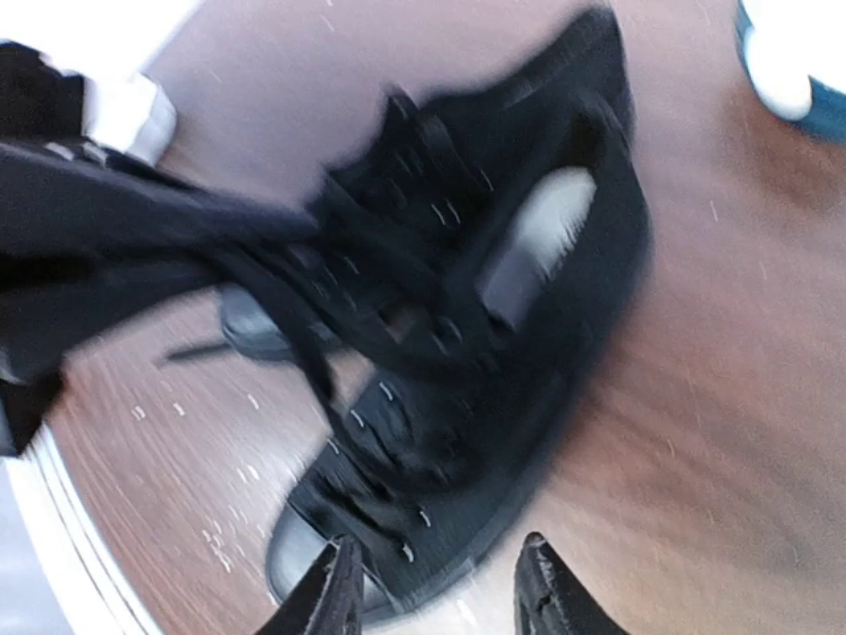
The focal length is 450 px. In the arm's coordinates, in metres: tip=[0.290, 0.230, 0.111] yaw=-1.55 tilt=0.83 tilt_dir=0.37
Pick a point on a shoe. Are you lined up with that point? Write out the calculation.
Shoe: at (432, 463)
Where the gripper would land if lowered straight down: (504, 521)
Offset right in the picture ≈ -0.022 m
Offset up in the picture ≈ 0.023 m
Picture right, in the arm's axes = (cos(yaw), sin(yaw)) = (cos(-1.55), sin(-1.55)) = (0.021, -1.000)
Picture up, in the arm's axes = (-sin(yaw), cos(yaw)) = (1.000, 0.021)
Move = offset right * picture right + offset up * picture up = -0.022 * (0.021, -1.000) + 0.023 * (1.000, 0.021) = (0.023, 0.022) m
New position = tip + move = (0.290, 0.230) + (0.023, 0.022) = (0.313, 0.252) m
Distance to move = sqrt(0.023^2 + 0.022^2) = 0.032 m
Lined up (within 0.02 m)? 0.032 >= 0.02, so no
